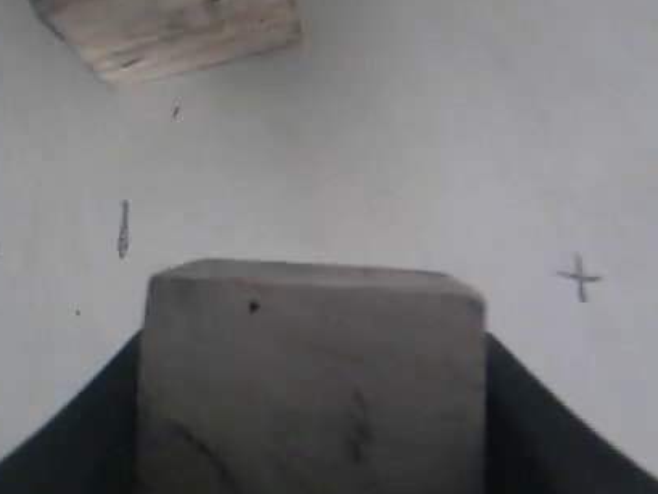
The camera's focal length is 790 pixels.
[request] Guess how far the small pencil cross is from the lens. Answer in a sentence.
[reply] The z-distance from the camera to the small pencil cross is 19 centimeters.
